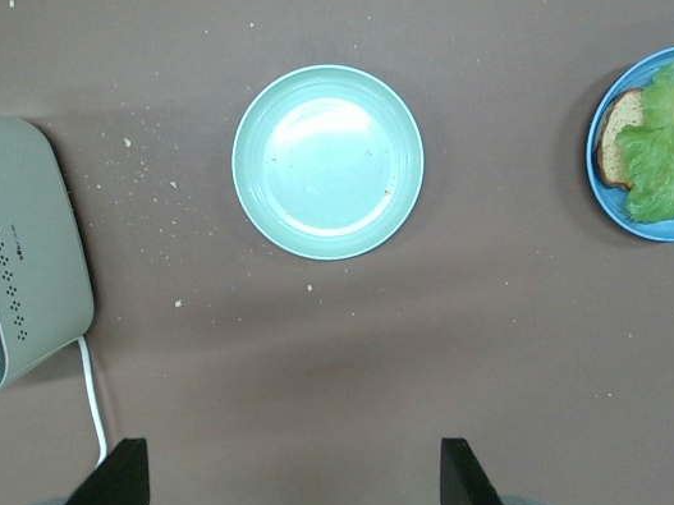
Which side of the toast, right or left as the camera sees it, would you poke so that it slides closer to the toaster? Right
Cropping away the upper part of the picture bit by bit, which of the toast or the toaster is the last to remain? The toaster
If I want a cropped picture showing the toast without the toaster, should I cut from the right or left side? Left
